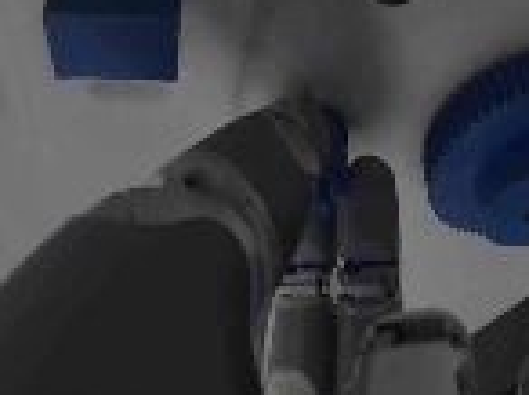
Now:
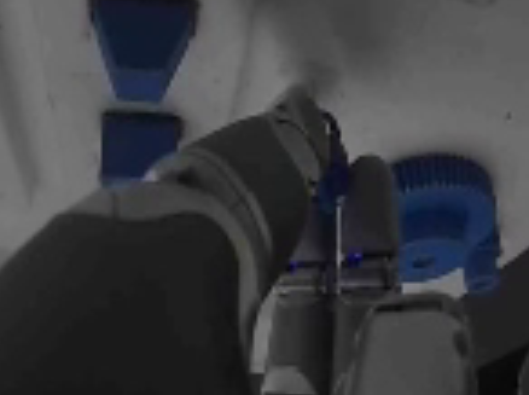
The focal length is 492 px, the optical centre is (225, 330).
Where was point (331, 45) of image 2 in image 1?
out of view
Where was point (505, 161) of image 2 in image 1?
out of view
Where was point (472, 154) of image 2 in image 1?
out of view
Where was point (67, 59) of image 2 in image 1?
out of view
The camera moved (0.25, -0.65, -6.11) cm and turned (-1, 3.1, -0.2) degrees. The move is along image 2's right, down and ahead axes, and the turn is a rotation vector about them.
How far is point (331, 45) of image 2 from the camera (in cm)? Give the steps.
Match in image 1: out of view, so can't triangulate
Depth by eye ≈ 11.9 cm
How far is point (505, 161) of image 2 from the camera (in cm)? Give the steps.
Match in image 1: out of view, so can't triangulate
Depth by eye ≈ 15.4 cm
